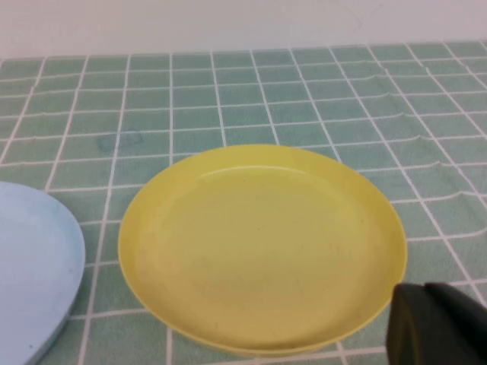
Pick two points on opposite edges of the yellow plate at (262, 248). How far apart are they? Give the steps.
Real span: about 18.6 cm
Opposite edges: (118, 250), (406, 250)
Span in pixels = 406 - 118 = 288 px
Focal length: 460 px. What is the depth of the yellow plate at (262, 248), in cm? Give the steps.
Distance from the camera = focal length * real span / span in pixels = 460 * 18.6 / 288 = 29.7 cm
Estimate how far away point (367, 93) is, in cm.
47.2
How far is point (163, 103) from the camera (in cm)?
44.8
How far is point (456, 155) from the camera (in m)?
0.403
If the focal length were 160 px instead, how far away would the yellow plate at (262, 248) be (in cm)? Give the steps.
Distance from the camera = focal length * real span / span in pixels = 160 * 18.6 / 288 = 10.3 cm
